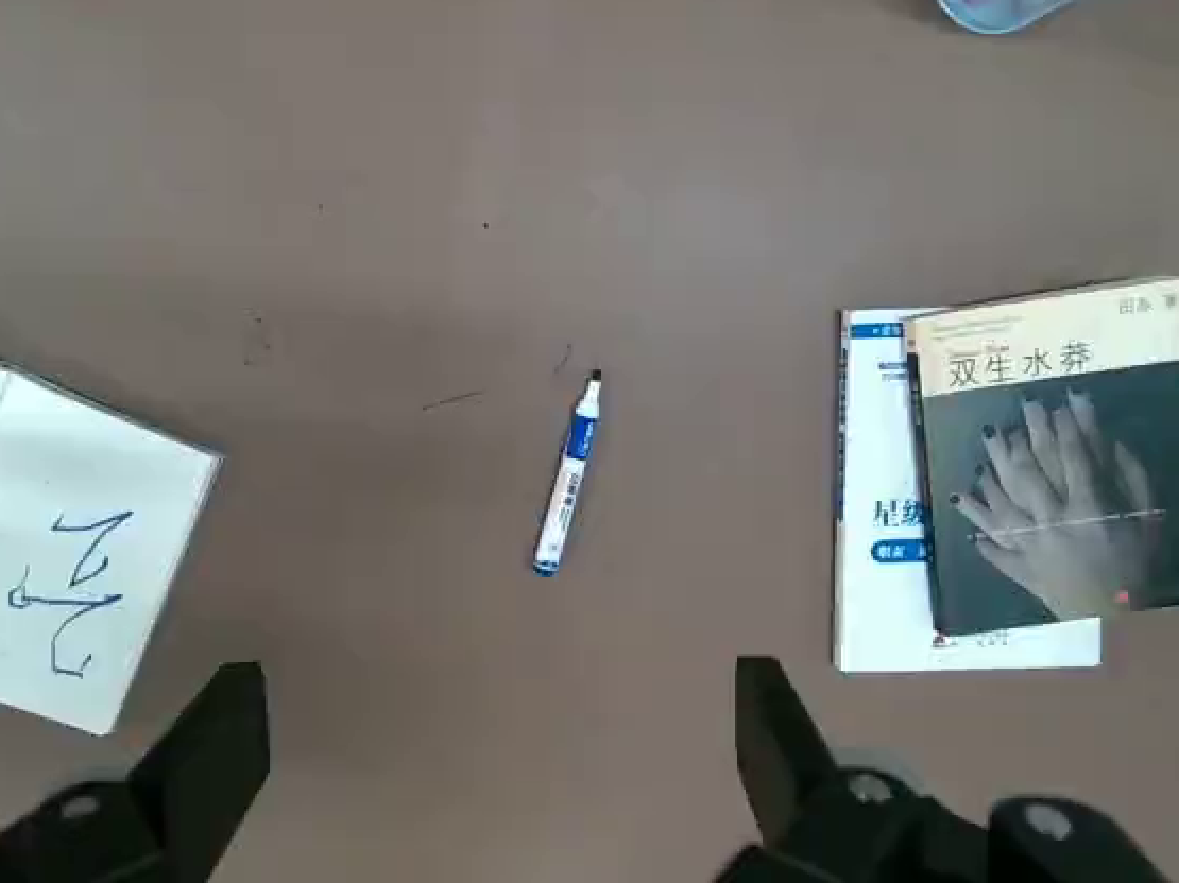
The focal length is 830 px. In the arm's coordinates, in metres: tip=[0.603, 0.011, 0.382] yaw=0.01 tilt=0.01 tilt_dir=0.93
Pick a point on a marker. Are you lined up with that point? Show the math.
Marker: pixel (561, 506)
Going straight down, the gripper lands at: (539, 398)
Gap right in the image ≈ 0.013 m
Gap up in the image ≈ -0.068 m
Image right, in the arm's axes = (cos(yaw), sin(yaw)) = (cos(0.01), sin(0.01)) = (1.000, 0.010)
Image up, in the arm's axes = (-sin(yaw), cos(yaw)) = (-0.010, 1.000)
Move = gap right × image right + gap up × image up = 0.013 × (1.000, 0.010) + (-0.068) × (-0.010, 1.000) = (0.014, -0.068) m
Goal = tip + move = (0.603, 0.011) + (0.014, -0.068) = (0.617, -0.057) m
Length of the move = √(0.014² + (-0.068)²) = 0.069 m
Lined up (within 0.02 m)? 0.069 ≥ 0.02, so no
